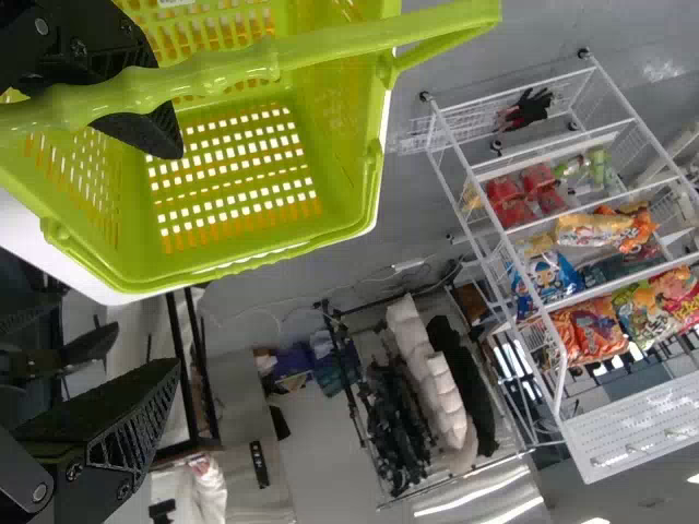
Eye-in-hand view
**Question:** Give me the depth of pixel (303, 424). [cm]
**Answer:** 483.5 cm

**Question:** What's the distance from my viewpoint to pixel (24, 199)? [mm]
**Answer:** 274 mm

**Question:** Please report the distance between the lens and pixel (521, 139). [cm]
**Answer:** 217.8 cm

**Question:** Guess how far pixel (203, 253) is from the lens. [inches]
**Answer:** 16.9 in

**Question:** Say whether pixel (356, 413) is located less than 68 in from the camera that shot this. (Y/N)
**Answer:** N

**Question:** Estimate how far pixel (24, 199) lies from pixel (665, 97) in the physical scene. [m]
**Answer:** 2.979 m

